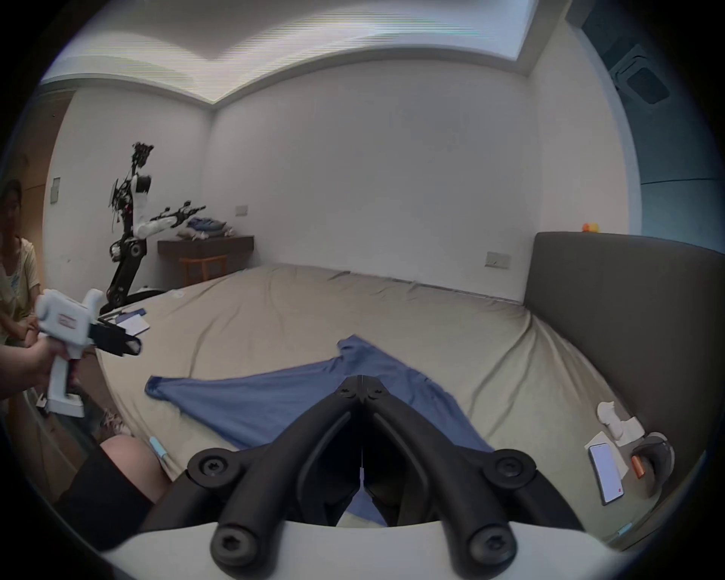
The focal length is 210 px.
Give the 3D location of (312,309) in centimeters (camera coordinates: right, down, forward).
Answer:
(-20.3, 7.9, 86.6)

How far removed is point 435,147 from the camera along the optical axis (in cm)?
119.1

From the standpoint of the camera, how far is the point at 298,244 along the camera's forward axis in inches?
65.62

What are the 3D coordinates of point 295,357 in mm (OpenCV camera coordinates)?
(-178, 178, 541)

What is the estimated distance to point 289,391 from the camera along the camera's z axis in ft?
1.362

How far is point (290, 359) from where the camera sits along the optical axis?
1.735ft

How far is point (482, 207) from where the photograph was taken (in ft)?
3.958

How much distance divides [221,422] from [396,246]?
1368mm

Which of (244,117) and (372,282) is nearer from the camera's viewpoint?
(372,282)

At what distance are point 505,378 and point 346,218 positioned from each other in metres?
1.379

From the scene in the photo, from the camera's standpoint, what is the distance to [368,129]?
127.9 centimetres

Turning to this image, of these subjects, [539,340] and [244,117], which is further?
[244,117]

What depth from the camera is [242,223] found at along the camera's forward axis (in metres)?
1.792

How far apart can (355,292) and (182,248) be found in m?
1.486

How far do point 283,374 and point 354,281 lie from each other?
924 mm

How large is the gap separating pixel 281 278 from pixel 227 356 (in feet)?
2.754

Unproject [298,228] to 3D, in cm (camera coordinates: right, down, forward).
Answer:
(-50.8, -50.0, 162.8)

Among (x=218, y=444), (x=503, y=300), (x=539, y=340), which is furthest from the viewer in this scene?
(x=503, y=300)

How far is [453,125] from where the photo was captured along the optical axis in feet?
3.642

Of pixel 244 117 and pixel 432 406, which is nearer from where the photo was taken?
pixel 432 406

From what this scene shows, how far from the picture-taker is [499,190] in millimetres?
1139

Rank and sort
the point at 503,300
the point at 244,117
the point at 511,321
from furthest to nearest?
the point at 244,117 > the point at 503,300 > the point at 511,321

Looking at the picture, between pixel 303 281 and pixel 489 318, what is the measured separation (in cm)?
104.5
